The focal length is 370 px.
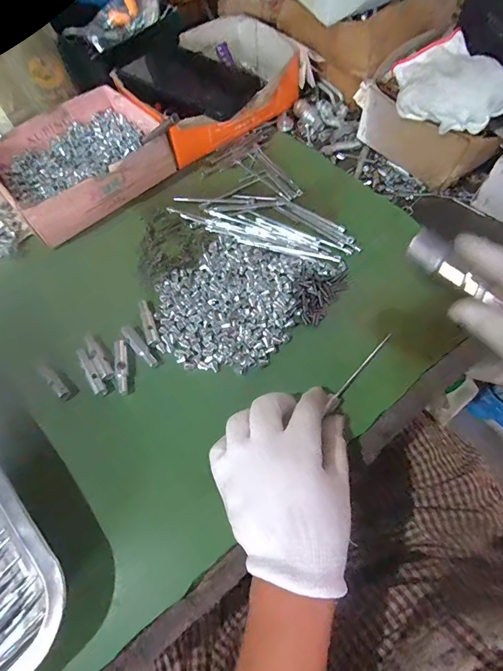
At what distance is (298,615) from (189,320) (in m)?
0.243

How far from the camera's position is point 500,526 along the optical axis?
14.70 inches

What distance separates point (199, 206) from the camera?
413 mm

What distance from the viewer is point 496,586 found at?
1.063 feet

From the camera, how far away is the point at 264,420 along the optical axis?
262 mm

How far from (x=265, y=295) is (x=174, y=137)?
0.703ft

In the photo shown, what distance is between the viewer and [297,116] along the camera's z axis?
18.59 inches

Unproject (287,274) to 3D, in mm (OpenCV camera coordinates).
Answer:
(36, -61, 366)

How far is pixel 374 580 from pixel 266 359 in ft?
0.810

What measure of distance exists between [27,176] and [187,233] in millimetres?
208

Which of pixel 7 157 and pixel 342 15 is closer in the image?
pixel 342 15

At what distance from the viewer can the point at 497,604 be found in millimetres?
302

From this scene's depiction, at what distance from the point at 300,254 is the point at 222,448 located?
0.688 ft

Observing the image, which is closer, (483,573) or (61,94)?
(483,573)

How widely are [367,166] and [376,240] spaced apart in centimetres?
10.9

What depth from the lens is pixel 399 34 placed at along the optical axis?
40.8cm

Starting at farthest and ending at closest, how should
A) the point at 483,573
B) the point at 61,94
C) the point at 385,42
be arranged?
the point at 61,94, the point at 385,42, the point at 483,573

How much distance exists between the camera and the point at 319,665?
0.716ft

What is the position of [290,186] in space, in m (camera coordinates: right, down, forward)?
(0.045, -0.169, 0.419)

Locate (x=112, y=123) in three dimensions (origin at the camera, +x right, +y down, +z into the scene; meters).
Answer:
(-0.170, -0.260, 0.453)

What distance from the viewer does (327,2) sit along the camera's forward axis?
14.29 inches

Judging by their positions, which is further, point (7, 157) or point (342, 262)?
point (7, 157)

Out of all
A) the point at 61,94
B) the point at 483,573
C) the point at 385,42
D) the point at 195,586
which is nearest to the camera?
the point at 195,586
